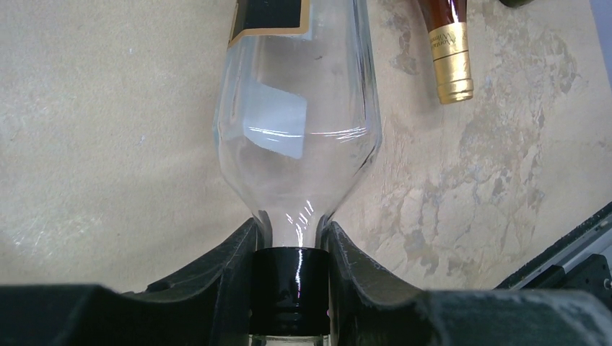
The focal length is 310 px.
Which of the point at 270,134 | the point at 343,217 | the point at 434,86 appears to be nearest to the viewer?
the point at 270,134

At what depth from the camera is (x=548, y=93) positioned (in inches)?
14.96

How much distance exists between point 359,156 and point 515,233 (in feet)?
1.009

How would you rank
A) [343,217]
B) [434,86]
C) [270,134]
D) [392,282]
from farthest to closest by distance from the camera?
[434,86] > [343,217] > [270,134] > [392,282]

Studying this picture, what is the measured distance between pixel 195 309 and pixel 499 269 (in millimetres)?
357

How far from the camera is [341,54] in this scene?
0.431 feet

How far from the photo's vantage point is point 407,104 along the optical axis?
291 millimetres

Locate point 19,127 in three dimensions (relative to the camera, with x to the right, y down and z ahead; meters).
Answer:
(-0.168, -0.027, 0.178)

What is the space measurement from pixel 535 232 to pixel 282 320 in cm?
36.8

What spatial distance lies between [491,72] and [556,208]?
18.6cm

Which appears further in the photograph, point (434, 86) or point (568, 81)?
point (568, 81)

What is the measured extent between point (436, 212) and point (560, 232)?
0.202m

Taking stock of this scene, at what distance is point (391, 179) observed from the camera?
279mm

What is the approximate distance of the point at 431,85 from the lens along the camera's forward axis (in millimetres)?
304

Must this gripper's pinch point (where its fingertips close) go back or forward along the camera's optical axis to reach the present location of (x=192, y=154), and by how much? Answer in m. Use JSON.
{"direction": "forward", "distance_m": 0.066}

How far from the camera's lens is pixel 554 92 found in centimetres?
38.5

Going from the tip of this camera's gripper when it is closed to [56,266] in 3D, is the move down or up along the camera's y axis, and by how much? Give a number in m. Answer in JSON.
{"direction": "down", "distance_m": 0.030}

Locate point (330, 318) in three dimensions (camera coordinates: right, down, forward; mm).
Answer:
(8, 53, 114)

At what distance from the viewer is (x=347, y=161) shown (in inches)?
4.93

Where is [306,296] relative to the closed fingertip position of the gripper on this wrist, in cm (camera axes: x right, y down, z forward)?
(0.6, 1.9, -3.8)

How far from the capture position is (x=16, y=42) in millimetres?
179

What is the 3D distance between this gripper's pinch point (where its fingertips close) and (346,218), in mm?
118

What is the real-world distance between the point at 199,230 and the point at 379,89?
0.627 feet

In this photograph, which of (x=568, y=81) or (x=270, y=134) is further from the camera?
(x=568, y=81)

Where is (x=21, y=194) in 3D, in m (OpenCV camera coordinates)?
(-0.165, 0.012, 0.176)

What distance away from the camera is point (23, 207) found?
177mm

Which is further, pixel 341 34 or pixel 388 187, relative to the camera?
pixel 388 187
